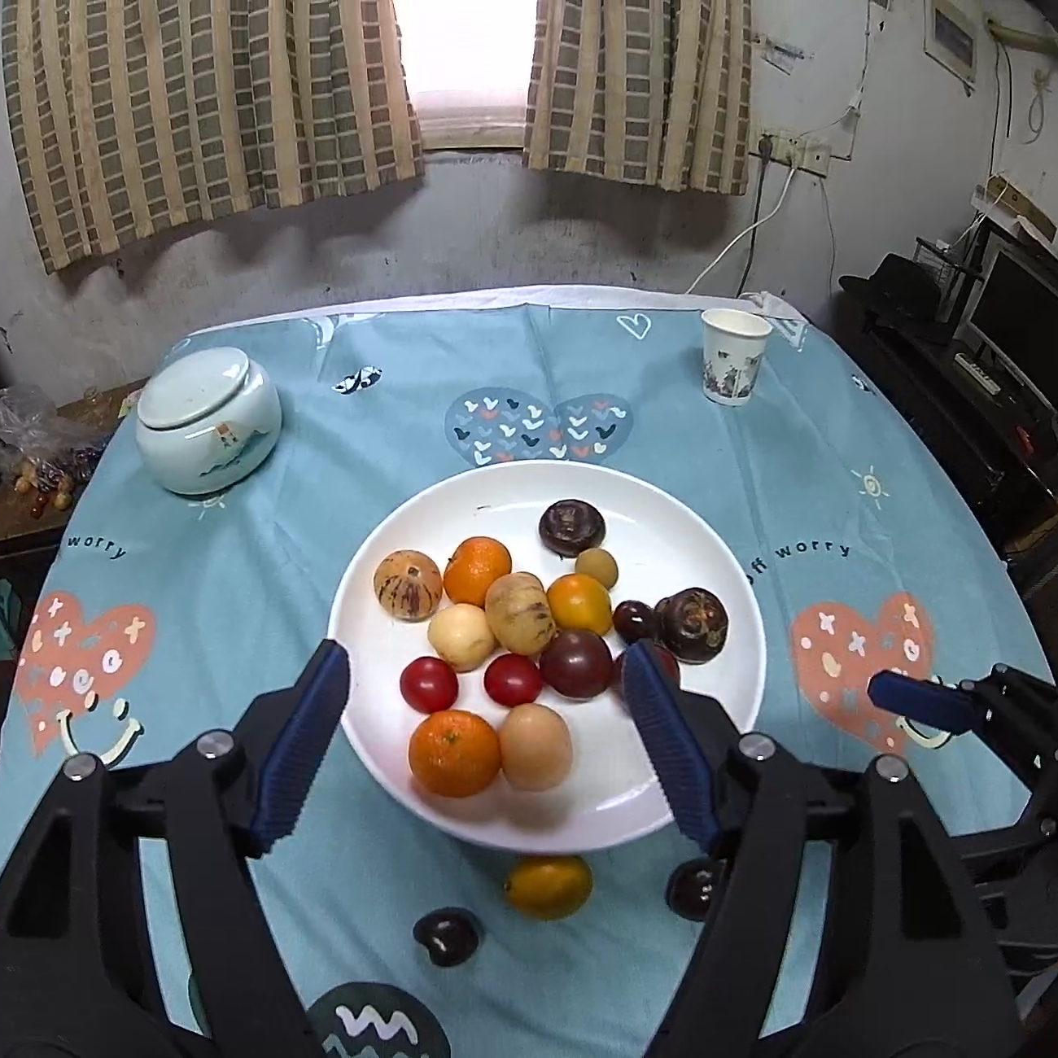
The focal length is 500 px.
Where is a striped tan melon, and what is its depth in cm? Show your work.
Position in the image: (519, 613)
Edges: (506, 575), (532, 657)
Size in pixels = √((532 - 506)² + (657 - 575)²) = 86 px
Real size ≈ 4.5 cm
Distance = focal length × real size / size in pixels = 500 × 4.5 / 86 = 26.2 cm
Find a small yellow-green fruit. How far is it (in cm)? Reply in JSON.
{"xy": [596, 566], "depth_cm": 29.8}
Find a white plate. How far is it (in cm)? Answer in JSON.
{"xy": [664, 505], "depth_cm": 32.7}
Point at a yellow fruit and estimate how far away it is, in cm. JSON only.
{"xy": [548, 888], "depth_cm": 18.1}
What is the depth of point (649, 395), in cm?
45.4
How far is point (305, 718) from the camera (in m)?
0.09
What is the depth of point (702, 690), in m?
0.26
